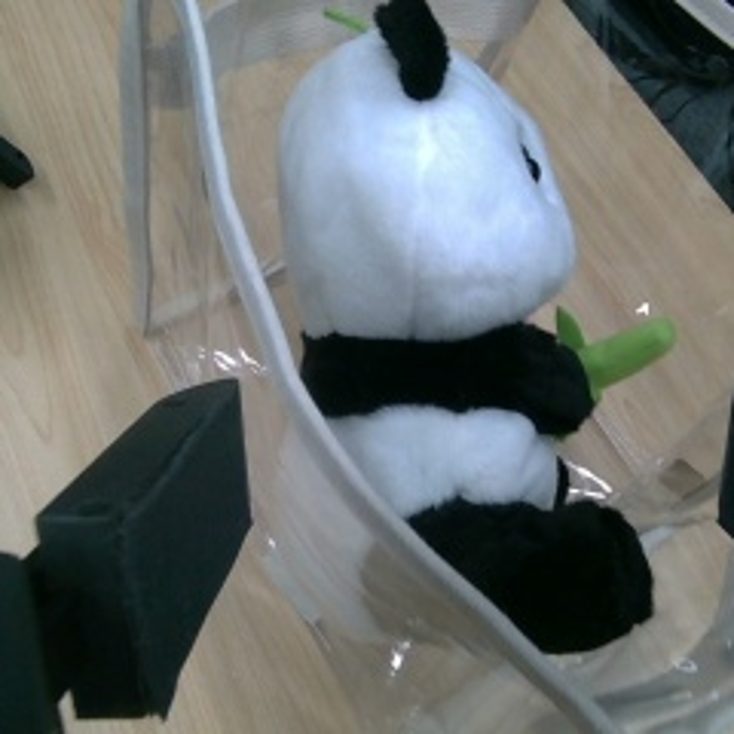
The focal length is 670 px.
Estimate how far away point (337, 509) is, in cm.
21.3
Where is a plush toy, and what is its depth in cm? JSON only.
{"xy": [429, 237], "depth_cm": 19.2}
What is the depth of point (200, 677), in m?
0.283
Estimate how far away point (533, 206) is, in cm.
20.9
